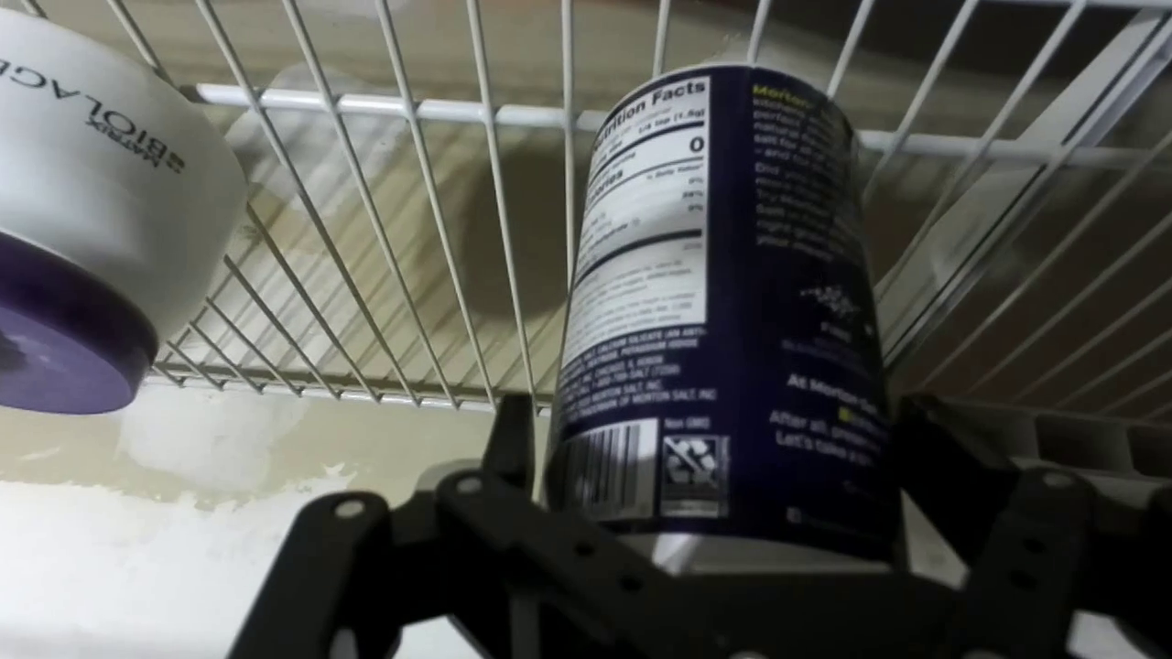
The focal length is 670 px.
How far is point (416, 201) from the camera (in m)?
0.255
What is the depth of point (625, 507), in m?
0.125
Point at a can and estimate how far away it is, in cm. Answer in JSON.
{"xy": [718, 436], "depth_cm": 12.6}
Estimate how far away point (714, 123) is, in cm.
16.2
